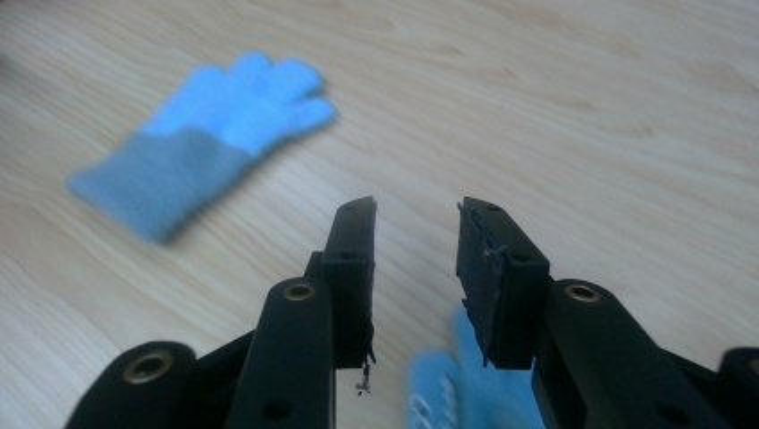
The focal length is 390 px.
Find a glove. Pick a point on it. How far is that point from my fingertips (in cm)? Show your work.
Where the fingertips would meet: at (409, 236), depth ≈ 11.2 cm
Glove: at (249, 106), depth ≈ 20.7 cm
Ahead = object depth − fingertip depth = 20.7 − 11.2 = 9.5 cm
Right of the fingertips ≈ -7.8 cm
Down from the fingertips ≈ -6.4 cm
Total distance = √(ahead² + right² + down²) = √(9.5² + (-7.8)² + (-6.4)²) = 13.9 cm
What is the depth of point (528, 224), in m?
0.185
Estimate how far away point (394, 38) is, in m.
0.250
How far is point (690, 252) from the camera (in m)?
0.177
